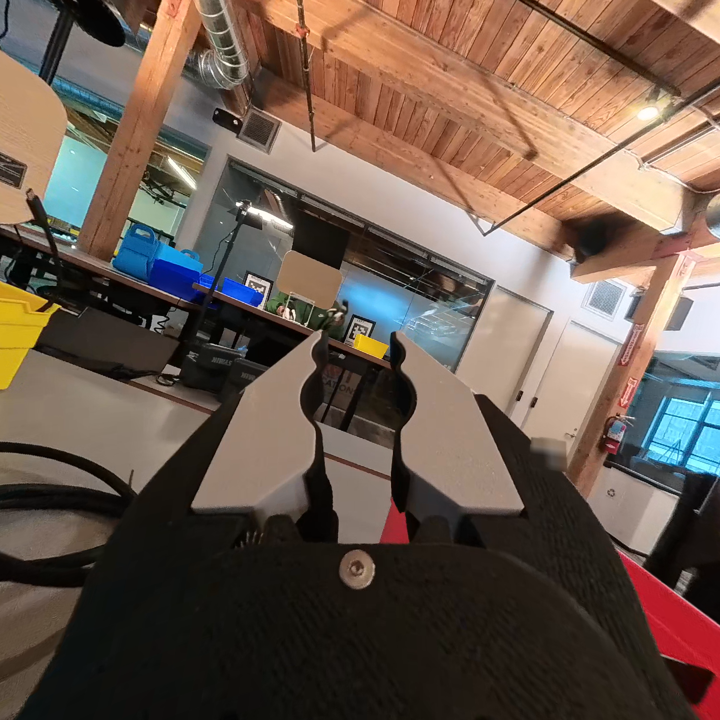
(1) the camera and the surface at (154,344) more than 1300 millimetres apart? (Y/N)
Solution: N
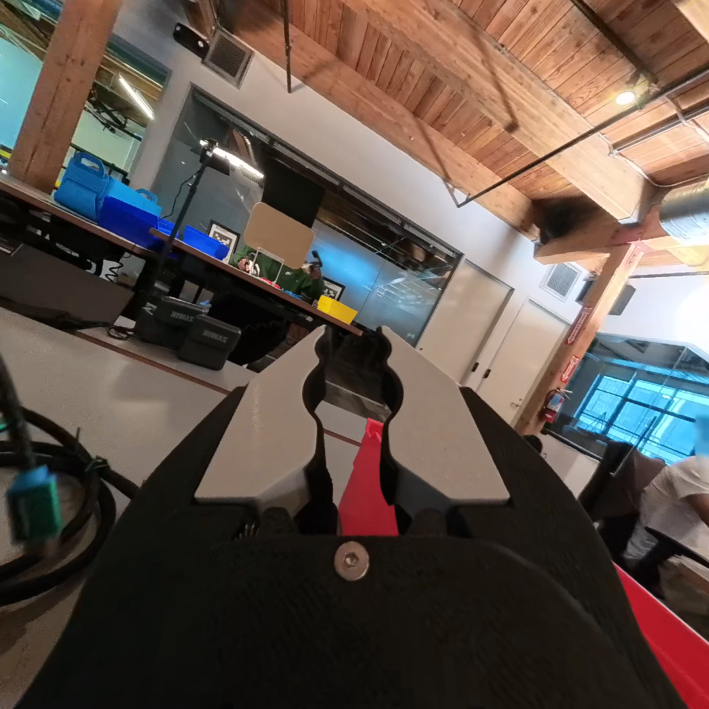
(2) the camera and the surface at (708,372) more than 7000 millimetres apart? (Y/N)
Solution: N
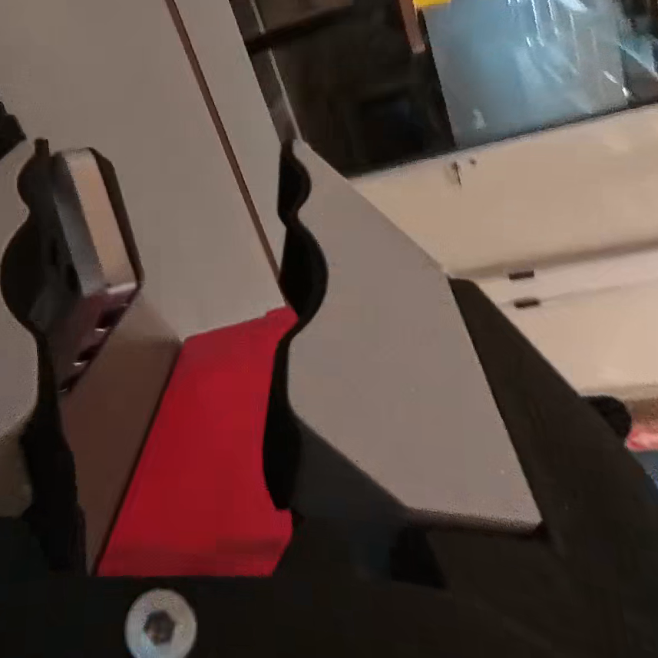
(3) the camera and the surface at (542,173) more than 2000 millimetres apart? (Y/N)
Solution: Y
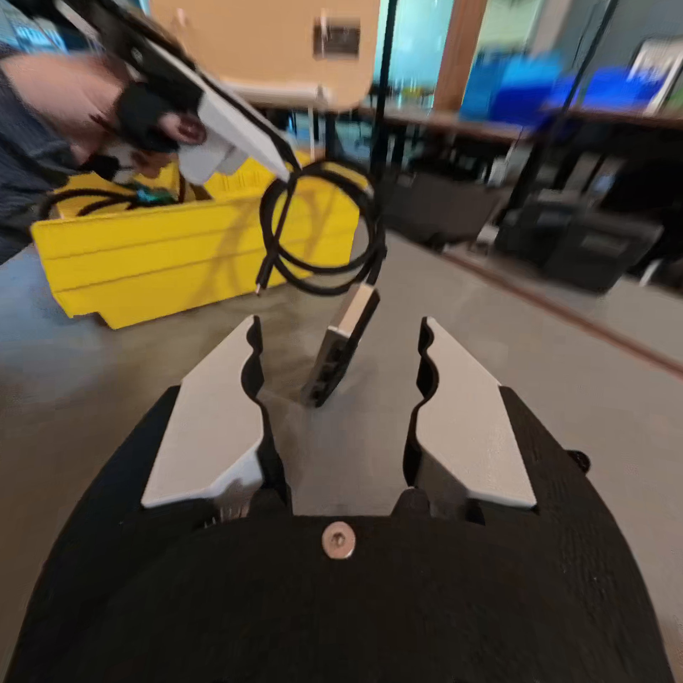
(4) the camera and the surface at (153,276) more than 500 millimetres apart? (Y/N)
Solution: N
